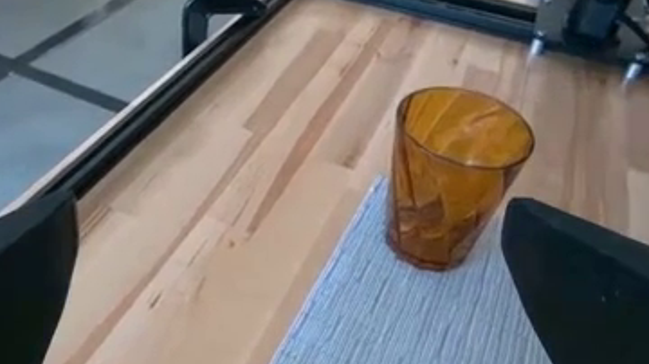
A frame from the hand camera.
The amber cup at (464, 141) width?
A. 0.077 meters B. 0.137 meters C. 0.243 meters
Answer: A
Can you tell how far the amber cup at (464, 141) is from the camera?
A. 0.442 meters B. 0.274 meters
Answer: A
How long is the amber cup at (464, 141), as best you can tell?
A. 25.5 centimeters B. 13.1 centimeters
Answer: B
